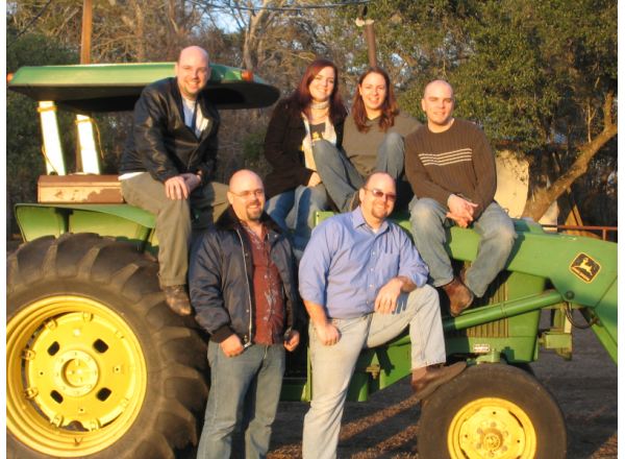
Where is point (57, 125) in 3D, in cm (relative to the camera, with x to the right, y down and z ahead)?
(-162, -66, 599)

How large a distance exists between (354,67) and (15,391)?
20.1 meters

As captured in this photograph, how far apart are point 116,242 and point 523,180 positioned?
67.3ft

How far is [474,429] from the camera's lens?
5.26 m

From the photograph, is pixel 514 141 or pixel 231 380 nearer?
pixel 231 380

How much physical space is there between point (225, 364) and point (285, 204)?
1232 millimetres

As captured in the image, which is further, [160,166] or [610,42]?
[610,42]

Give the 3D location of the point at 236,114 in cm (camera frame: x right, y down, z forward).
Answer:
(-219, -334, 2741)

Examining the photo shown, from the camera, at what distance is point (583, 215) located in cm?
2856

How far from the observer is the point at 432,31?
2178cm

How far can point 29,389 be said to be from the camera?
5469mm

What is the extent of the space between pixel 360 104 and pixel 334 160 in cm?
51

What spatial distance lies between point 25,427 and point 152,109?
1946 mm

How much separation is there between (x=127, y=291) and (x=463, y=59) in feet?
61.1

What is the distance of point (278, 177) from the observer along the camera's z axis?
5852 millimetres

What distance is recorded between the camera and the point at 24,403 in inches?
215

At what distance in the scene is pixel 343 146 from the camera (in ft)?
19.6

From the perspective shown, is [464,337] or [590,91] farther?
[590,91]

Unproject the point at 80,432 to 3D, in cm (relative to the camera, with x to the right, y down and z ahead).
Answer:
(-133, 117, 544)

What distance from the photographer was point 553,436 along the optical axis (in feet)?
17.0

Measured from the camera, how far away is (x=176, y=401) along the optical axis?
5.13 m
